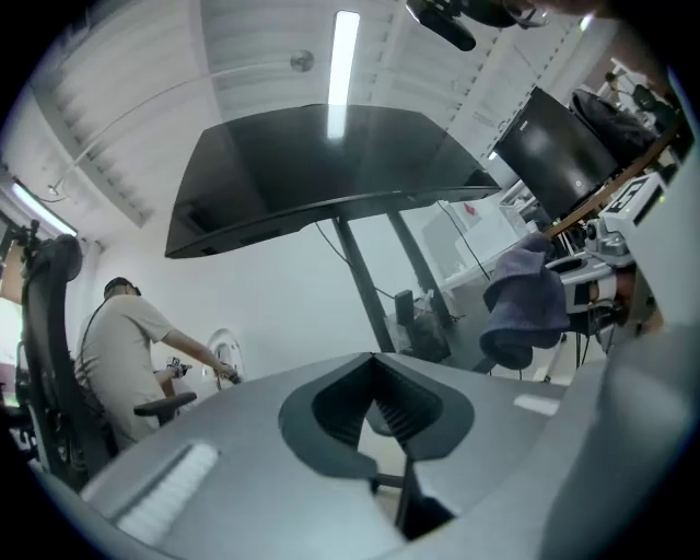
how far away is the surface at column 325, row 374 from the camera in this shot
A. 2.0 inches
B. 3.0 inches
B.
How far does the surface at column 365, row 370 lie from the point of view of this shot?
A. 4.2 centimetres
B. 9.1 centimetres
B.
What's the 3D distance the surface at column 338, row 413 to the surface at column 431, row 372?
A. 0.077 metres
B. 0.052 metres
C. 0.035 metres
B.
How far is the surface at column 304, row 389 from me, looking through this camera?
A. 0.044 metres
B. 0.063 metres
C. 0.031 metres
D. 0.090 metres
B.
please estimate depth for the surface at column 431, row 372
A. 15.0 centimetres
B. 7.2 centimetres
B.
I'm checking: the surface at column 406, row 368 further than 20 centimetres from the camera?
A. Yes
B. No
B.
